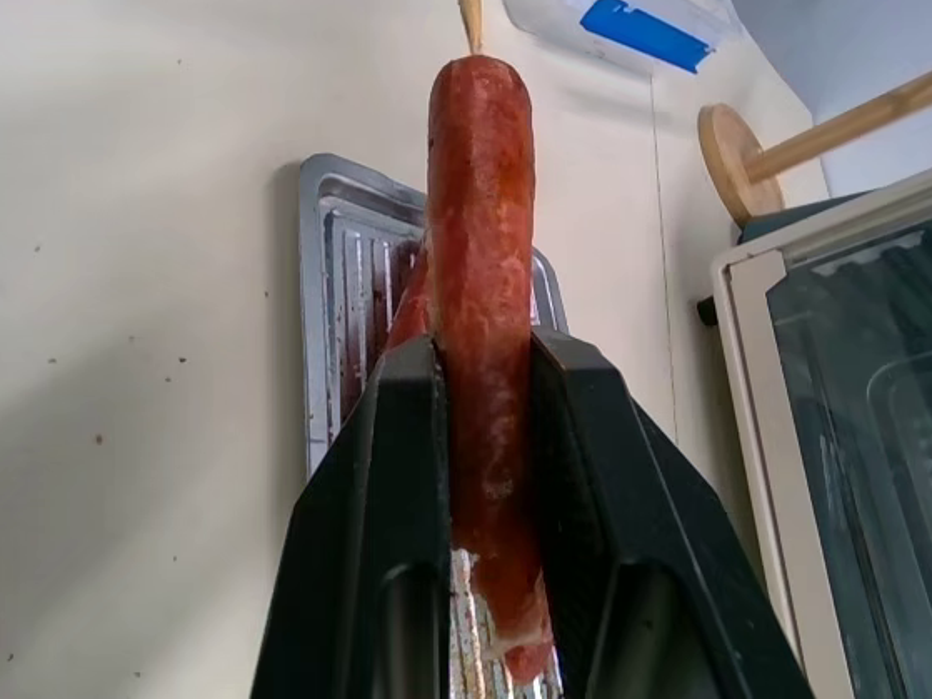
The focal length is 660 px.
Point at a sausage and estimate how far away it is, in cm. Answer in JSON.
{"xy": [481, 140], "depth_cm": 9.3}
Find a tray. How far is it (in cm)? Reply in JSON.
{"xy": [362, 219], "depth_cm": 21.7}
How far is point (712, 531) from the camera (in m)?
0.062
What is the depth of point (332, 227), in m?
0.206
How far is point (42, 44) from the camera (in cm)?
16.5
